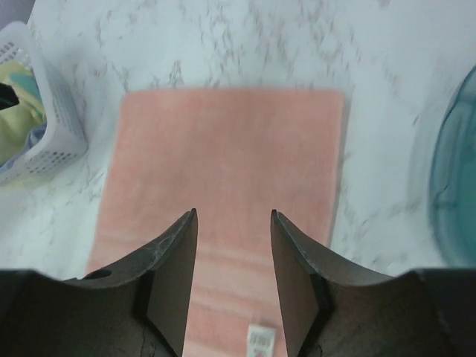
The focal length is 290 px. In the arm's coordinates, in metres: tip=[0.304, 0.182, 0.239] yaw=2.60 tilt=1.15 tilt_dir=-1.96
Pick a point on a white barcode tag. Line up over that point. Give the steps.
White barcode tag: at (260, 341)
Going straight down, the gripper lands at: (296, 240)
Error right in the picture ~ -0.050 m
Error up in the picture ~ -0.119 m
Picture right, in the arm's axes = (cos(yaw), sin(yaw)) = (cos(2.60), sin(2.60)) = (-0.857, 0.516)
Picture up, in the arm's axes = (-sin(yaw), cos(yaw)) = (-0.516, -0.857)
Move = error right * picture right + error up * picture up = -0.050 * (-0.857, 0.516) + (-0.119) * (-0.516, -0.857) = (0.104, 0.076) m
New position = tip + move = (0.304, 0.182) + (0.104, 0.076) = (0.408, 0.258) m
Distance to move = sqrt(0.104**2 + 0.076**2) = 0.129 m
Lined up to begin with (within 0.02 m)? 0.129 >= 0.02, so no
